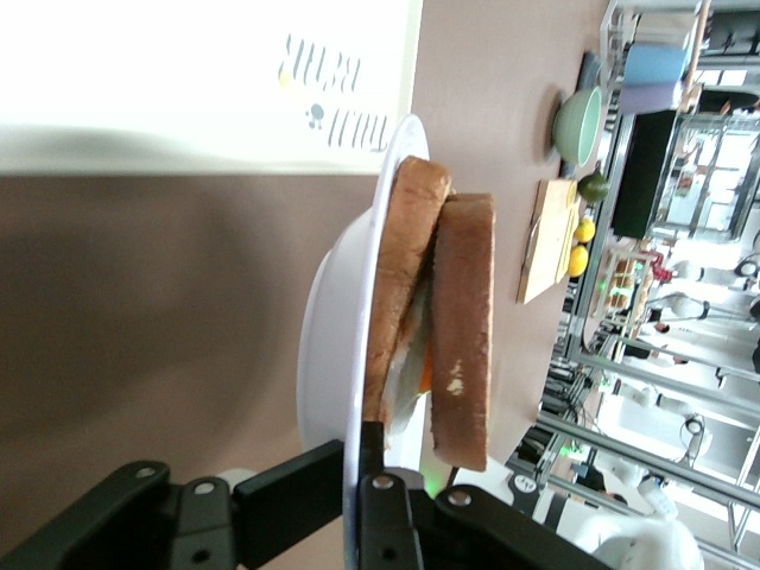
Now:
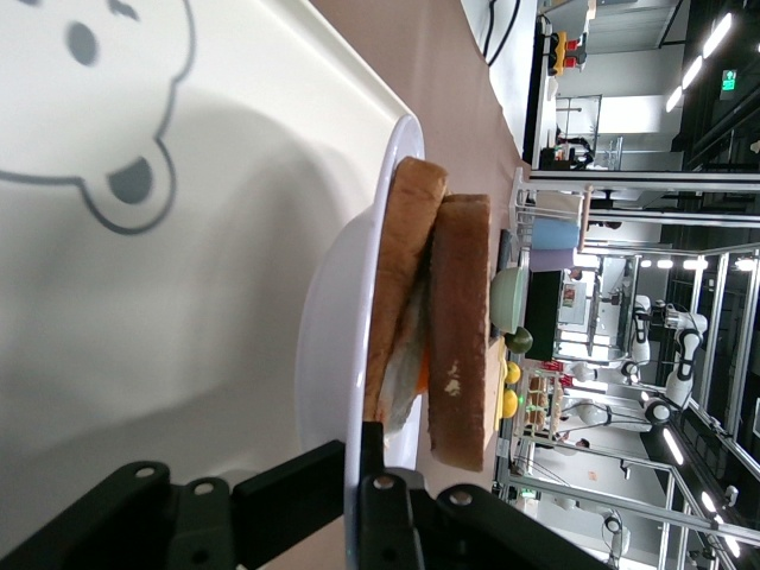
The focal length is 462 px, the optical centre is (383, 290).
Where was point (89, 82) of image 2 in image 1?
out of view
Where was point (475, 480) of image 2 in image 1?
[527, 322]
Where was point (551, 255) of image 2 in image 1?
[647, 93]
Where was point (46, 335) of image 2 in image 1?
out of view
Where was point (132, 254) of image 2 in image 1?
out of view
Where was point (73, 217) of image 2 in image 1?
out of view
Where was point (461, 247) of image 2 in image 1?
moved
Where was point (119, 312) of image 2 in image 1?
out of view
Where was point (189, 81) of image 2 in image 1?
out of view
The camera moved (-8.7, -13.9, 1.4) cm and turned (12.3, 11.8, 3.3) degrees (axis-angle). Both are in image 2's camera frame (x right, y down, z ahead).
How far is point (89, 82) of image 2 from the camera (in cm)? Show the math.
Match in image 1: out of view, so can't triangulate
Depth by eye ≈ 13.1 cm
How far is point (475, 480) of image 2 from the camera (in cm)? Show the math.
Match in image 1: (527, 322)
Lens distortion: small
Corrected for the turn = (527, 322) rotated by (-12.3, -11.8, -3.3) degrees = (435, 416)
Disparity in y = 416 - 480 = -64 px
Pixels from centre = 416 - 290 = 126 px
Depth = (focal length * move down - pixels from centre * move ahead) / disparity = (462 * (-13.9) - 126 * 1.4) / (-64) = (-6421.8 - 176.4) / (-64) = -6598.2 / (-64) = 103.1 cm
